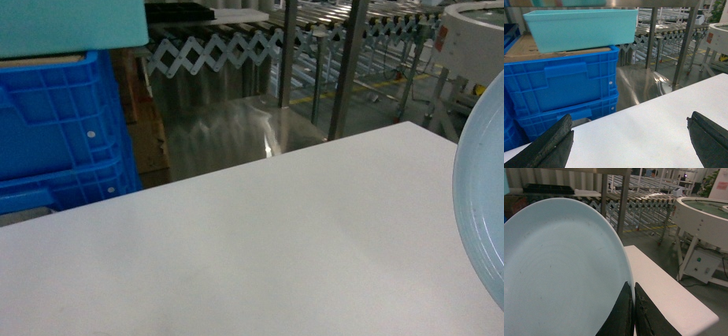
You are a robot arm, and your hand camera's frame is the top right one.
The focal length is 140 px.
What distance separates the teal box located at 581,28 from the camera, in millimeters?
436
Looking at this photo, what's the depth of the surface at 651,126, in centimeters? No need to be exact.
45
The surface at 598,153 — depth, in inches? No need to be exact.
14
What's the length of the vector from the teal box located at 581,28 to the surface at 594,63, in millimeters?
117
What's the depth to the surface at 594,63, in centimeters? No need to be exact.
44
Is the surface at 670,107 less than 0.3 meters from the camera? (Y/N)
N.
